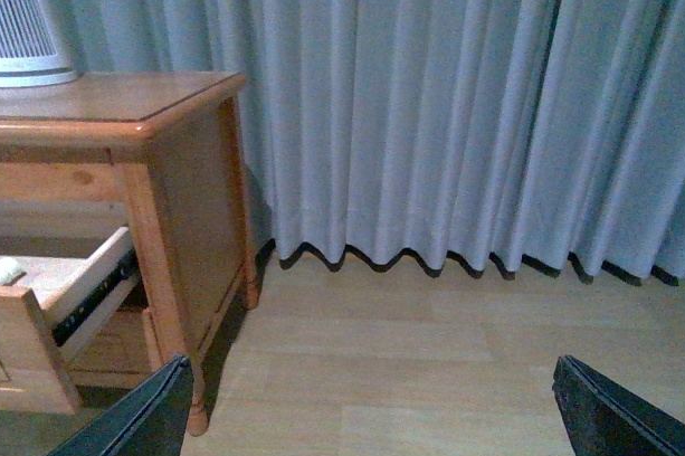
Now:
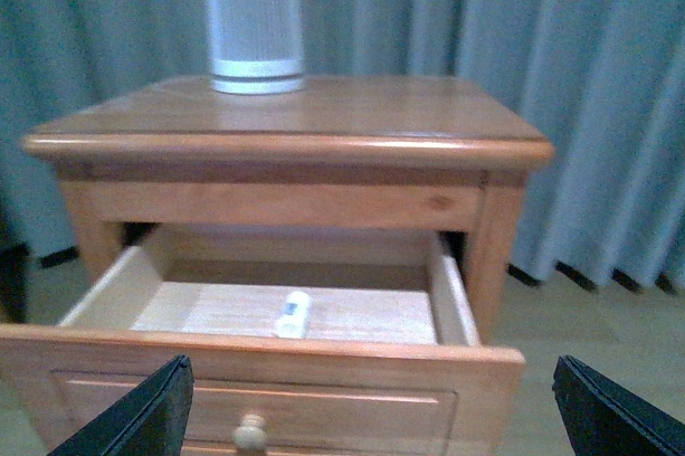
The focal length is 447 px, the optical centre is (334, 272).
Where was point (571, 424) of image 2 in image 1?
on the gripper
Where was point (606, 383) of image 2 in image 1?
on the gripper
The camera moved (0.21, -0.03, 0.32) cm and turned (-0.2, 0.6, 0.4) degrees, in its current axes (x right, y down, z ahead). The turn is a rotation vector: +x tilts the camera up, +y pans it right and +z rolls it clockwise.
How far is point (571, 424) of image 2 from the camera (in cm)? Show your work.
Same point in image 1: it moves with the camera, so can't triangulate
Estimated depth ~ 9.4 cm
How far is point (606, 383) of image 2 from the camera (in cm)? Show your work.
Same point in image 1: it moves with the camera, so can't triangulate
Estimated depth ~ 8.7 cm
